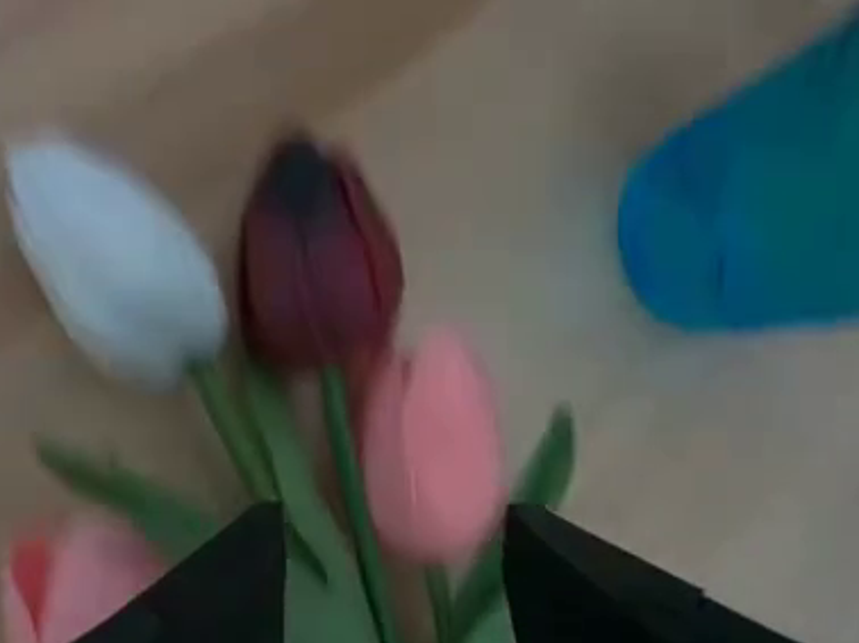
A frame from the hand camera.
As a diptych made by cutting this image in two, which panel omits the leaf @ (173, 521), right or left?
A. right
B. left
A.
If a flashlight at the leaf were aimed straight at the dark red tulip @ (319, 244), which way across the photo would its beam point, right or left?
A. right
B. left
A.
Would a gripper nudging the white tulip @ (112, 248) straight to the image's closest side edge push it right or left?
A. right
B. left
B.
For a person standing where the camera is and facing the same way, which hand, right or left, is farther from the white tulip @ (112, 248)?
A. right
B. left
A.
